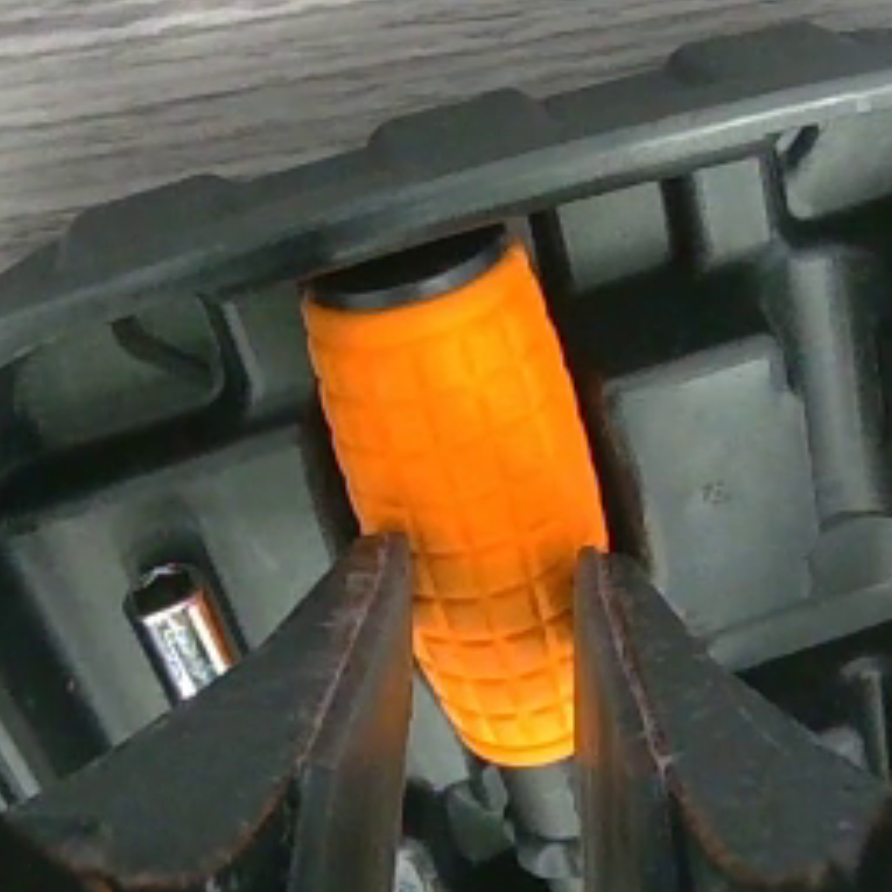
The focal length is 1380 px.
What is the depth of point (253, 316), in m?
0.148
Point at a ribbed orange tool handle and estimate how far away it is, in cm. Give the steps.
Position in the image: (452, 414)
Edge pixels: (411, 536), (596, 483)
Span in the image = √((596 − 411)² + (536 − 483)²) = 192 px
True span ≈ 2.1 cm
Depth = focal length × true span / span in the image = 1380 × 2.1 / 192 = 15.1 cm
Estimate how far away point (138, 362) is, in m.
0.146
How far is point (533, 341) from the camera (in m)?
0.139
